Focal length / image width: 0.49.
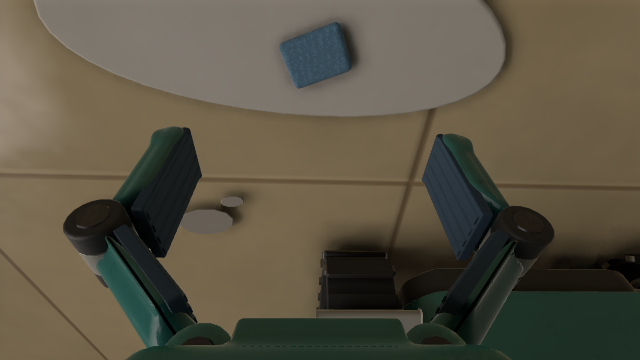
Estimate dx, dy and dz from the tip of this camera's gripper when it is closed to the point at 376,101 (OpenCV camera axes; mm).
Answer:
(51, -56, 142)

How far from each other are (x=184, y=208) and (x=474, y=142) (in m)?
0.286

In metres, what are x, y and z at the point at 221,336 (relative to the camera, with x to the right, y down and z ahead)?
(-0.020, 0.032, 0.066)

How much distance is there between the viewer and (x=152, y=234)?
0.328 ft

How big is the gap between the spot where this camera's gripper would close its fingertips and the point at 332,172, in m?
0.204

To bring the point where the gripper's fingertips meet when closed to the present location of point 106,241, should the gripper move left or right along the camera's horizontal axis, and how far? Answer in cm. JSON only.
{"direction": "left", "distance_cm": 5.5}

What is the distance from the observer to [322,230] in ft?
1.311

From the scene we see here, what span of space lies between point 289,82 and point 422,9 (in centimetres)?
11.2

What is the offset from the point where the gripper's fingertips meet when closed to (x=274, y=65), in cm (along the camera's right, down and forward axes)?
(-3.3, -7.9, 12.0)

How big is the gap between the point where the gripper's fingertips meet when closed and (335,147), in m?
0.184

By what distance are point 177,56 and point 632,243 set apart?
58.1 centimetres

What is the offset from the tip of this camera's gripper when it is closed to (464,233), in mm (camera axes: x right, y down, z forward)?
(50, 29, -28)

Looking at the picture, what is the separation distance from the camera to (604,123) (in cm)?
30.6

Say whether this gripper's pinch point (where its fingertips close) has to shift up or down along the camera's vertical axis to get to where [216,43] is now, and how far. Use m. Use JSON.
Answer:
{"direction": "up", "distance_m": 0.092}

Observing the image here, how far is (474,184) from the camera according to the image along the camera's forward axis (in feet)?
0.349

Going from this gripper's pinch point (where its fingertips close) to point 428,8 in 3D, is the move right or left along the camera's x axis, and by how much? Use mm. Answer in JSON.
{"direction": "right", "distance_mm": 80}

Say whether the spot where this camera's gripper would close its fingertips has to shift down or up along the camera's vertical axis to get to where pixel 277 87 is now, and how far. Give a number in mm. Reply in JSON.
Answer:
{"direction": "up", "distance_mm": 65}

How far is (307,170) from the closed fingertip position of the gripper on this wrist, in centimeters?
20.1

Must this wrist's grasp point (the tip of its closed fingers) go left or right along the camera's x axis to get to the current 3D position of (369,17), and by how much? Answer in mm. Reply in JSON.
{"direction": "right", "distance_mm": 38}

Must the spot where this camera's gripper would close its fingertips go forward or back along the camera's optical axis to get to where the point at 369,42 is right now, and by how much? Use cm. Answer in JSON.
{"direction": "forward", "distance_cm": 11.0}
